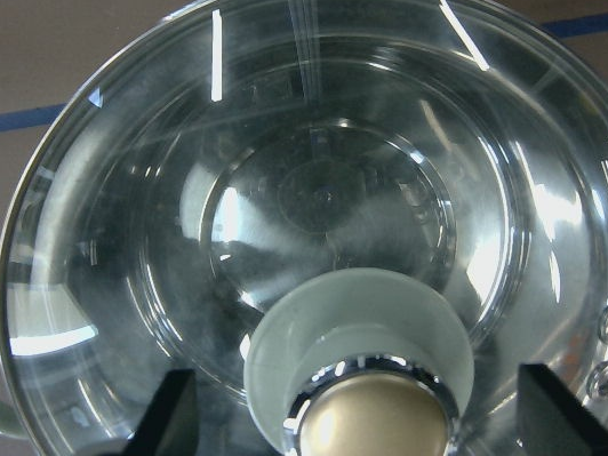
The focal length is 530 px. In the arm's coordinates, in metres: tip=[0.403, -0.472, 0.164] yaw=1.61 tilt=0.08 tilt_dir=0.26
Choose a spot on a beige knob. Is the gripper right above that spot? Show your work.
Beige knob: at (370, 415)
Where the gripper would land: (353, 376)
Offset right in the picture ≈ 0.002 m
Offset up in the picture ≈ 0.004 m
Picture right, in the arm's axes = (cos(yaw), sin(yaw)) = (cos(1.61), sin(1.61)) = (-0.039, 0.999)
Picture up, in the arm's axes = (-sin(yaw), cos(yaw)) = (-0.999, -0.039)
Move = offset right · picture right + offset up · picture up = 0.002 · (-0.039, 0.999) + 0.004 · (-0.999, -0.039) = (-0.004, 0.002) m
Goal = tip + move = (0.403, -0.472) + (-0.004, 0.002) = (0.399, -0.470) m
Distance to move = √((-0.004)² + 0.002²) = 0.004 m
Lined up (within 0.02 m)? 0.004 < 0.02, so yes
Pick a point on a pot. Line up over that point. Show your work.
Pot: at (314, 121)
Where the gripper would land: (353, 376)
Offset right in the picture ≈ -0.008 m
Offset up in the picture ≈ 0.069 m
Picture right, in the arm's axes = (cos(yaw), sin(yaw)) = (cos(1.61), sin(1.61)) = (-0.039, 0.999)
Picture up, in the arm's axes = (-sin(yaw), cos(yaw)) = (-0.999, -0.039)
Move = offset right · picture right + offset up · picture up = -0.008 · (-0.039, 0.999) + 0.069 · (-0.999, -0.039) = (-0.069, -0.011) m
Goal = tip + move = (0.403, -0.472) + (-0.069, -0.011) = (0.334, -0.483) m
Distance to move = √((-0.069)² + (-0.011)²) = 0.070 m
Lined up before moving (within 0.02 m)? 0.070 ≥ 0.02, so no
